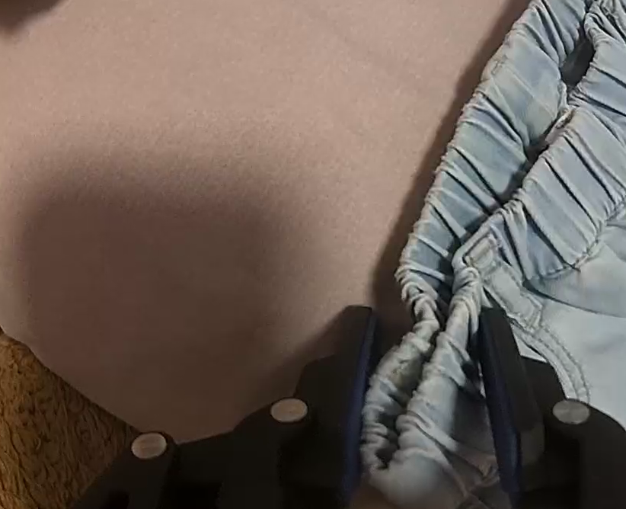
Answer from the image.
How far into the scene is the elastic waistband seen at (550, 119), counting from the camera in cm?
11.7 cm
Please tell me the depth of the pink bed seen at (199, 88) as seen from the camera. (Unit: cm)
11.4 cm
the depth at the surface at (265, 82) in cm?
11.7 cm
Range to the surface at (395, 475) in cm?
8.6 cm
